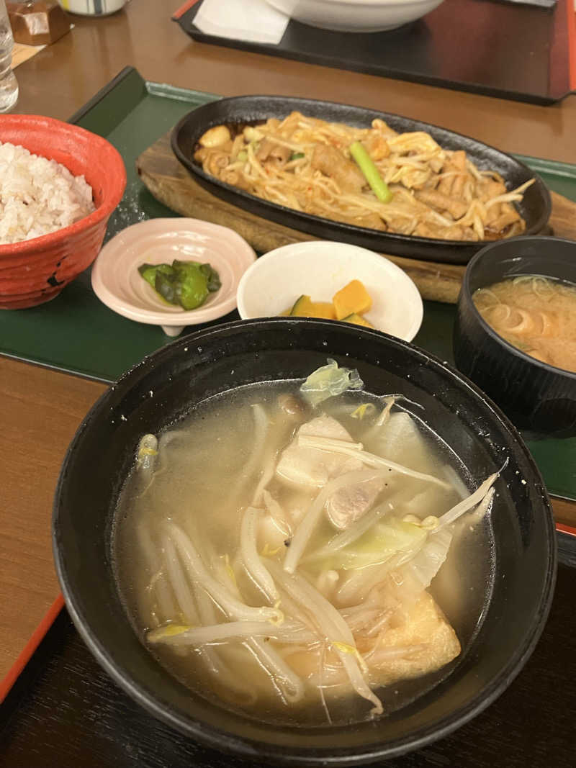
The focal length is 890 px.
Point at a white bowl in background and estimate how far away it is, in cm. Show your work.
Pixel: (327, 280)
Edge pixels: (244, 273), (419, 296)
Size in pixels = sqrt((419 - 244)**2 + (296 - 273)**2) = 177 px
Actual size ~ 8.6 cm
Depth = focal length * actual size / size in pixels = 890 * 8.6 / 177 = 43.2 cm
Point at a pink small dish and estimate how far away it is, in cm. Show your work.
Pixel: (164, 250)
Edge pixels: (92, 281), (255, 256)
Size in pixels = sqrt((255 - 92)**2 + (281 - 256)**2) = 165 px
Actual size ~ 8.4 cm
Depth = focal length * actual size / size in pixels = 890 * 8.4 / 165 = 45.3 cm
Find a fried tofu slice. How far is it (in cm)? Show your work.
Pixel: (413, 644)
Edge pixels: (370, 679), (446, 619)
Size in pixels = sqrt((446 - 370)**2 + (679 - 619)**2) = 97 px
Actual size ~ 3.3 cm
Depth = focal length * actual size / size in pixels = 890 * 3.3 / 97 = 30.3 cm
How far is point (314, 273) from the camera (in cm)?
44.0
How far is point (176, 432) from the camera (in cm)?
34.9
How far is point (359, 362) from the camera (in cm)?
35.3
